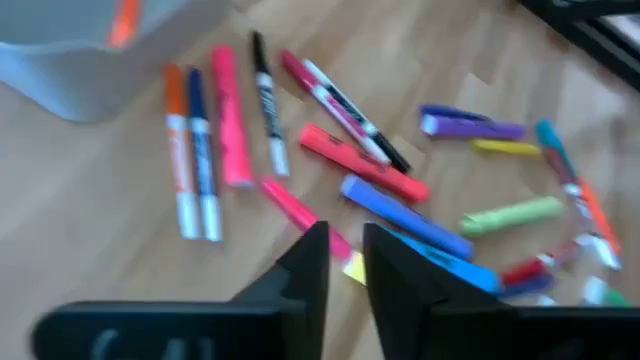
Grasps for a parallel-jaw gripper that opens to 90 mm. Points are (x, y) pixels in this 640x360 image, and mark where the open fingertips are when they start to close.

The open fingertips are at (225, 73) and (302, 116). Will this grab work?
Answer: No

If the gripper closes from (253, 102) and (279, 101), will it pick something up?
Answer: Yes

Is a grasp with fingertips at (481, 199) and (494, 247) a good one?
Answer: Yes

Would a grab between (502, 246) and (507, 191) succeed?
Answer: Yes

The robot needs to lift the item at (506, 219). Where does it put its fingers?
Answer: [[500, 198], [516, 236]]

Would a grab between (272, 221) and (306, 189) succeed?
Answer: Yes

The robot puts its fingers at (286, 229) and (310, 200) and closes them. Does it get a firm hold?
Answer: Yes

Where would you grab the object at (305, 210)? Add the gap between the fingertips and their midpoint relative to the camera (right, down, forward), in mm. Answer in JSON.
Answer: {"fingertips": [[262, 224], [306, 181]], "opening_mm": 49, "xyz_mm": [-28, 14, 246]}

